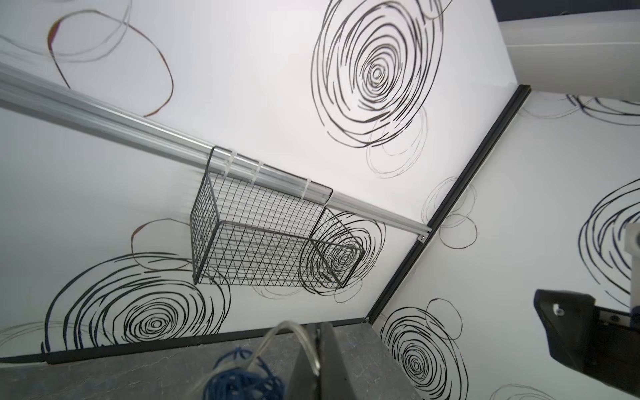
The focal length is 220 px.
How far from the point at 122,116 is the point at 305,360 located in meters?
0.36

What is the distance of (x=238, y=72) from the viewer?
35.3cm

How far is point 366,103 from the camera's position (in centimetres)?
48.3

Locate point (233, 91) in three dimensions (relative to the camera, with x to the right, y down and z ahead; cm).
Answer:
(-13.7, -16.9, 36.2)

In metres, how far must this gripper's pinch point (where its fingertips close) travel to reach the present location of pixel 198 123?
0.37

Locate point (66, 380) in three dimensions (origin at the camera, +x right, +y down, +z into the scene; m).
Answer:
(-0.417, 0.276, 0.369)

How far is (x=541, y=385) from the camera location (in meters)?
0.56

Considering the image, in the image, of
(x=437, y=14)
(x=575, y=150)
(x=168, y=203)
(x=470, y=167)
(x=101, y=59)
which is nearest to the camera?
(x=101, y=59)

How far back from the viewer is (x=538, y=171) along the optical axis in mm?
655

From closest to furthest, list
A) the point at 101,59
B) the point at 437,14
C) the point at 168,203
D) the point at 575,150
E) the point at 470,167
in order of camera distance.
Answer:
the point at 101,59, the point at 168,203, the point at 437,14, the point at 575,150, the point at 470,167

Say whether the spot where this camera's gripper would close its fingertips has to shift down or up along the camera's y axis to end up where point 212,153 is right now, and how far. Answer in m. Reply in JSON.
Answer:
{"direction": "up", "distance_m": 0.122}

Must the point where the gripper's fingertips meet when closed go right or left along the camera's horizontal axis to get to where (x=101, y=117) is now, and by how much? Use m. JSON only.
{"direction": "left", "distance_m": 0.272}

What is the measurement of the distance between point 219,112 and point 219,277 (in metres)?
0.35

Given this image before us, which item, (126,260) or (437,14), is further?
(437,14)

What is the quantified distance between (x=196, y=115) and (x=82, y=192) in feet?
0.66

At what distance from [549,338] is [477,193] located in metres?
0.67

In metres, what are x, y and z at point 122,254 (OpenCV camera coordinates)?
(-0.356, 0.088, 0.407)

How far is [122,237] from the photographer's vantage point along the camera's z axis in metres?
0.40

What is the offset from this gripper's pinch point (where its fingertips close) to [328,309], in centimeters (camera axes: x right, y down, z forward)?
(3.9, 30.1, 69.1)

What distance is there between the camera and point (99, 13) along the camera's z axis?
265 millimetres

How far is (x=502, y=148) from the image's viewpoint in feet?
2.41

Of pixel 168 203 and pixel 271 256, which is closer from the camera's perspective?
pixel 168 203

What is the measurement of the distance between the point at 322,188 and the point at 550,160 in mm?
681

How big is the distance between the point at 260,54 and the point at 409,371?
3.295 feet

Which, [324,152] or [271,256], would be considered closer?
[324,152]

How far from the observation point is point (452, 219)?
807 mm

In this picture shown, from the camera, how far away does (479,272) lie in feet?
2.34
